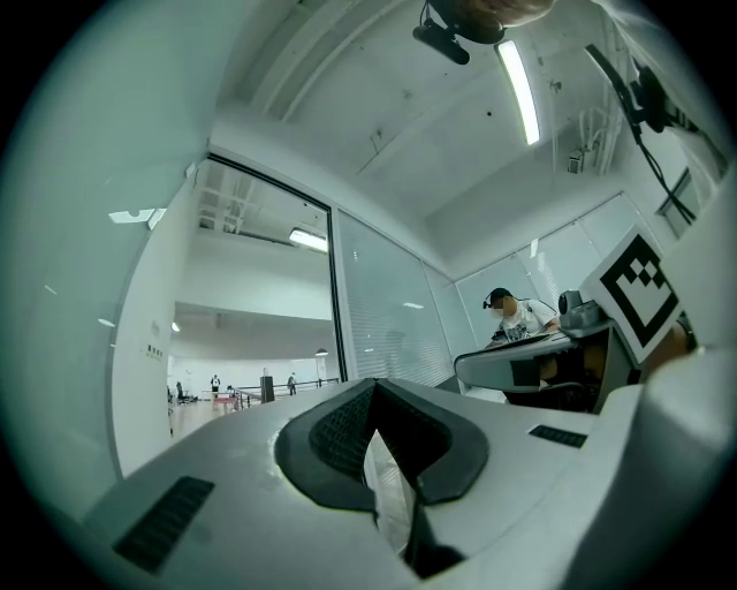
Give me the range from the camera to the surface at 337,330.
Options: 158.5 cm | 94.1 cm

94.1 cm

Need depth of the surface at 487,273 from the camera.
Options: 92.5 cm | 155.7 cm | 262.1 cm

262.1 cm

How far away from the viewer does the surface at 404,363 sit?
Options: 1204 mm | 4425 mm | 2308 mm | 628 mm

1204 mm

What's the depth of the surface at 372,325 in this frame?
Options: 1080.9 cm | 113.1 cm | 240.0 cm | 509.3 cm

113.1 cm

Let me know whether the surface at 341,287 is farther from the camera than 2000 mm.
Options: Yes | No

No

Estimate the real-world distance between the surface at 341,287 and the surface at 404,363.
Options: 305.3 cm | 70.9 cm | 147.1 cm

70.9 cm

